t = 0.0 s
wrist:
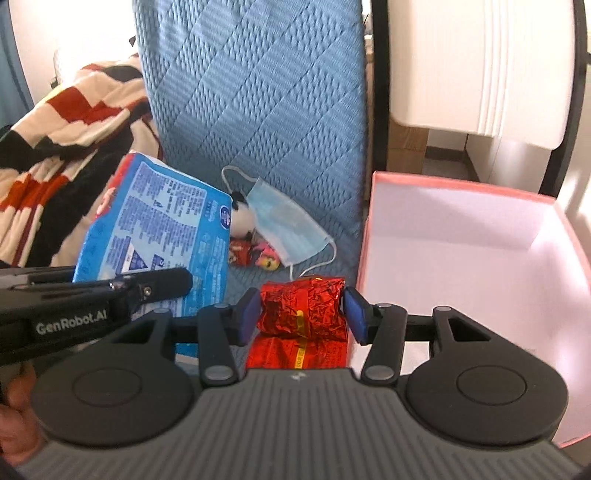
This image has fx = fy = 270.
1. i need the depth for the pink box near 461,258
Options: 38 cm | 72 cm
38 cm
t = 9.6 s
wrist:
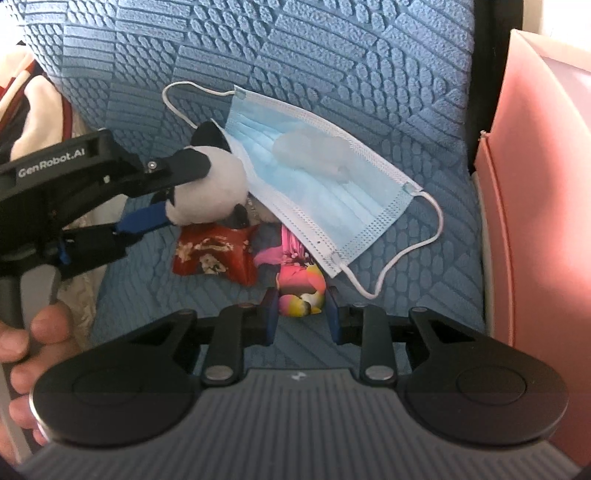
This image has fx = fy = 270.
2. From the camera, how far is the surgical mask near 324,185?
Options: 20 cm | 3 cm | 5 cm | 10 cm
20 cm
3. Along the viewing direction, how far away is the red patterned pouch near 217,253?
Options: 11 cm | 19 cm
19 cm
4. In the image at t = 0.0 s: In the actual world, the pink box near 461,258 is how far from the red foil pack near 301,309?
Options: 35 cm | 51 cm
35 cm
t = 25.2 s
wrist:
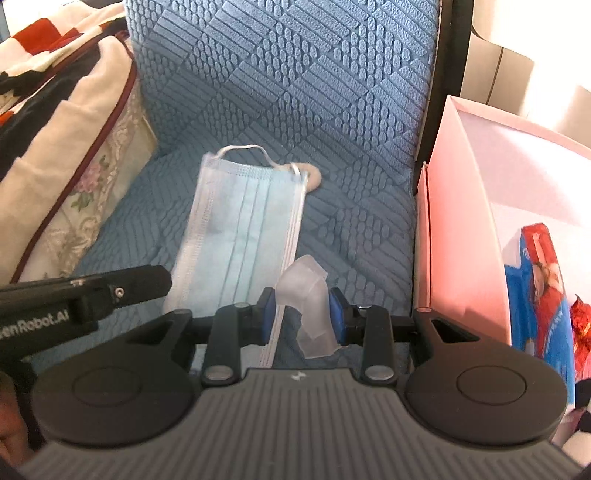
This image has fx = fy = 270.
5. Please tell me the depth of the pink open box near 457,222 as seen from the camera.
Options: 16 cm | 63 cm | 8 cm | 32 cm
16 cm
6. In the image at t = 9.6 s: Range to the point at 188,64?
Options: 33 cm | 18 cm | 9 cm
18 cm
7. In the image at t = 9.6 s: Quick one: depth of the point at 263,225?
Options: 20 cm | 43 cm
20 cm
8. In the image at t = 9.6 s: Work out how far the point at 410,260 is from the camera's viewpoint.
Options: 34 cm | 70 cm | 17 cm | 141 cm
17 cm
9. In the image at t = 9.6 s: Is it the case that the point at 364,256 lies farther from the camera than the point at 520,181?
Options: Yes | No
Yes
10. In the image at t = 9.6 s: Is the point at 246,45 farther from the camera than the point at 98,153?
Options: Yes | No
Yes
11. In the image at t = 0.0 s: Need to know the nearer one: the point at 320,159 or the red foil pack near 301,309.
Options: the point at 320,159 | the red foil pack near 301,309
the red foil pack near 301,309
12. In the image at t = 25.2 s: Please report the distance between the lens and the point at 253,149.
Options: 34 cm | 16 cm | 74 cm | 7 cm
34 cm
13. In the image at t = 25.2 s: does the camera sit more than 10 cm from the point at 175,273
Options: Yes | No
Yes
